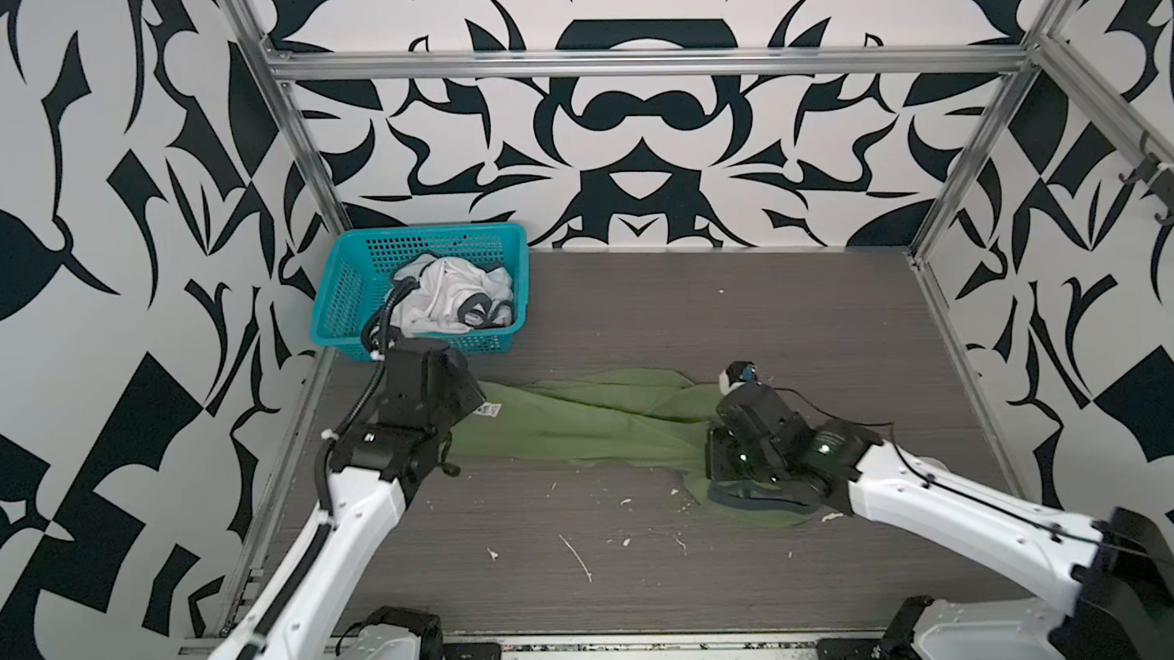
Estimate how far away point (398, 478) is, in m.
0.536
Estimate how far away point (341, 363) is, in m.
1.080
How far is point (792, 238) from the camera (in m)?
1.268
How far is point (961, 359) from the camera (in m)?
1.125
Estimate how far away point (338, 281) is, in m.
1.069
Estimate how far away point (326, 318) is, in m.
1.009
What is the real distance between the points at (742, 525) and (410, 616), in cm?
46.5
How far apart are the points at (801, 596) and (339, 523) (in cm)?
61.9
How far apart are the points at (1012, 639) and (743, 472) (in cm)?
29.0
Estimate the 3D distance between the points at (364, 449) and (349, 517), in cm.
7.5
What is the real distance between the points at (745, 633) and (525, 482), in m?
0.375
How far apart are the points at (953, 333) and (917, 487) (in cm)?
76.7
